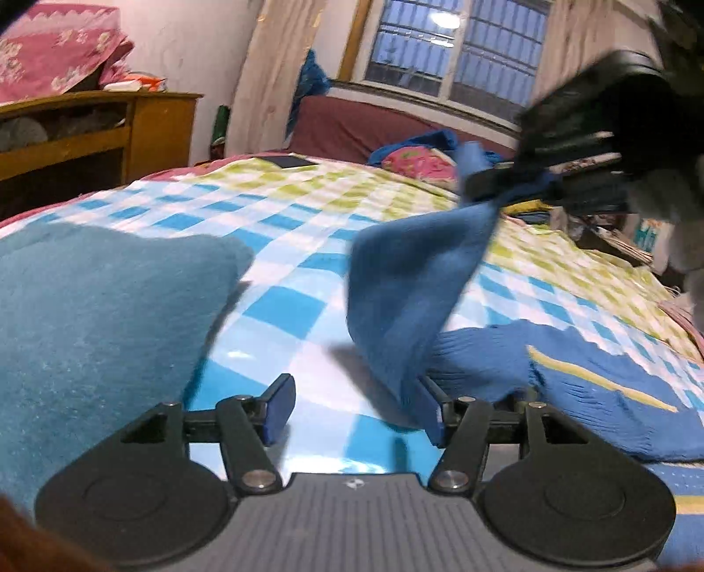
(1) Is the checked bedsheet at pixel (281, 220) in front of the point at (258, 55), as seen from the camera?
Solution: Yes.
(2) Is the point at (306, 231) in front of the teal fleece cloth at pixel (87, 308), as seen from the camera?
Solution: No.
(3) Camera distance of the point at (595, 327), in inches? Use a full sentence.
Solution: In this image, the depth of the point at (595, 327) is roughly 16.8 inches.
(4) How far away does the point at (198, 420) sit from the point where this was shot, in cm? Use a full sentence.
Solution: Measured from the camera, the point at (198, 420) is 8.6 centimetres away.
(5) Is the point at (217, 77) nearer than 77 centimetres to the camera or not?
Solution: No.
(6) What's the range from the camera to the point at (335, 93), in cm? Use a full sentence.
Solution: In camera coordinates, the point at (335, 93) has a depth of 193.1 centimetres.
